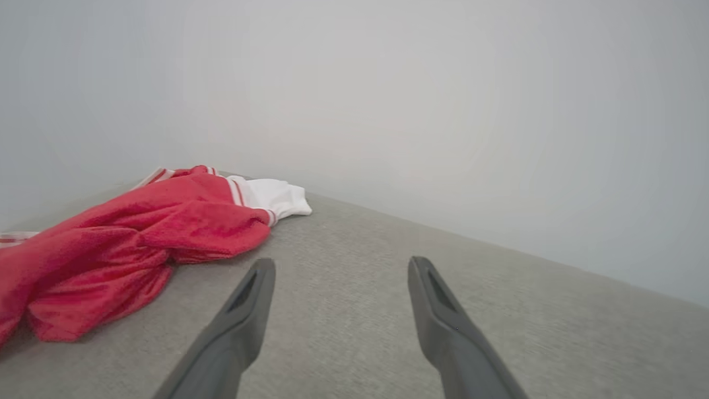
For this image, determine the depth of the surface at [430, 299].
[A] 13.5cm
[B] 8.7cm
[C] 3.6cm
[D] 5.6cm
Answer:
B
Compare the depth of the surface at [317, 287] and the surface at [597, 229]; which is closer to the camera?
[A] the surface at [597, 229]
[B] the surface at [317, 287]
Answer:
B
What's the length of the vector from the surface at [286, 372] to the surface at [690, 37]?
[A] 69.0cm
[B] 47.1cm
Answer:
B
Of the surface at [57, 360] and the surface at [690, 37], which sits deeper in the scene?
[A] the surface at [57, 360]
[B] the surface at [690, 37]
Answer:
B
